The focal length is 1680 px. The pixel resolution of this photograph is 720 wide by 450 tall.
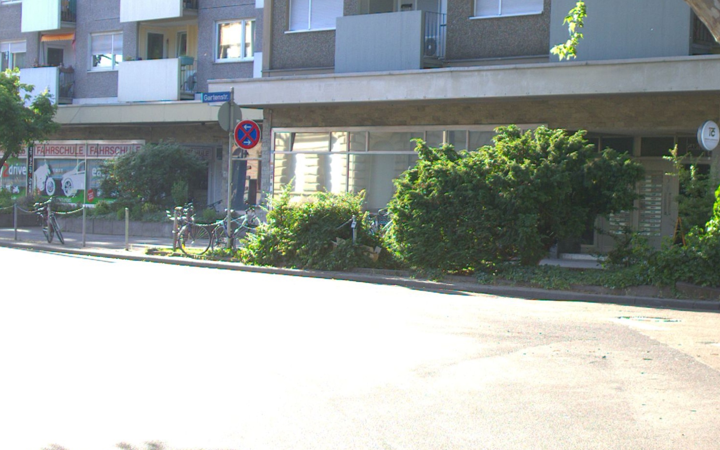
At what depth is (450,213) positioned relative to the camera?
27674 mm

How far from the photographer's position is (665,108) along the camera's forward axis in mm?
34443

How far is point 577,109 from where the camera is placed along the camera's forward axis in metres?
36.3

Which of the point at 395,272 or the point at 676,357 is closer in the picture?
the point at 676,357

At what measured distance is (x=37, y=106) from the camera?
5616 centimetres

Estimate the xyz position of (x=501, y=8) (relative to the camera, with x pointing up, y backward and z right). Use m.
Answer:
(4.92, -38.28, 3.24)

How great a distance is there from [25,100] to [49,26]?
7.07 m

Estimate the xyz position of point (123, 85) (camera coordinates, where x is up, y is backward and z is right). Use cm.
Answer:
(492, -6001, -842)

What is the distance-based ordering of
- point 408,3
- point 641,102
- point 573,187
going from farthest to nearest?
point 408,3 > point 641,102 > point 573,187

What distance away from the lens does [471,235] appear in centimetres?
2740

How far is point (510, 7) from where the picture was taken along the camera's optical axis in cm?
3808

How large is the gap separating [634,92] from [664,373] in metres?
20.0

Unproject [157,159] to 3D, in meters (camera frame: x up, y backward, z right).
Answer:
(1.86, -48.44, -5.83)

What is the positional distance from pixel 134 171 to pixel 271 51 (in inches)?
291

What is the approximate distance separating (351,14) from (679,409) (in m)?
31.2

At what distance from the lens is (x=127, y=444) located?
9897 mm

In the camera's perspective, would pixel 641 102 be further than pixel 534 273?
Yes

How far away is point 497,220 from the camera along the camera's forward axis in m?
26.9

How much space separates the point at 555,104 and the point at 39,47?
32723 millimetres

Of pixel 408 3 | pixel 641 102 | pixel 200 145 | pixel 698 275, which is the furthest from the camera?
pixel 200 145

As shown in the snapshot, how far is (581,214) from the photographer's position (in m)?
27.7

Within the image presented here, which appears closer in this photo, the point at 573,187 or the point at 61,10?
the point at 573,187

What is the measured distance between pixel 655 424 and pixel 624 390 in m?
1.78
